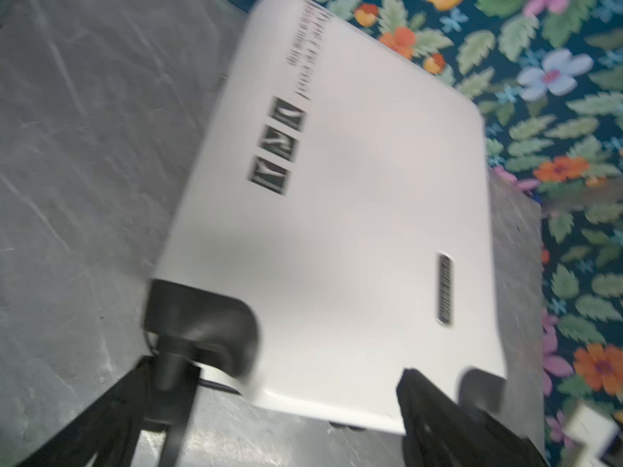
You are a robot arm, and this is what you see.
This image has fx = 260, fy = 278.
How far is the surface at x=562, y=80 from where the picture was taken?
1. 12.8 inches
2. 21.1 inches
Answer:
2
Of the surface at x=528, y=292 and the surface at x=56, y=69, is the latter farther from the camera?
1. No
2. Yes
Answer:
1
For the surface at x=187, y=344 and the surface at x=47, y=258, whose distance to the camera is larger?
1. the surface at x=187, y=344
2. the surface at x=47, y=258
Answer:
2
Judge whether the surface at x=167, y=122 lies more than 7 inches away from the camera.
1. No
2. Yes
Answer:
2
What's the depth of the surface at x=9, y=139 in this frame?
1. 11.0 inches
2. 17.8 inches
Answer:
1
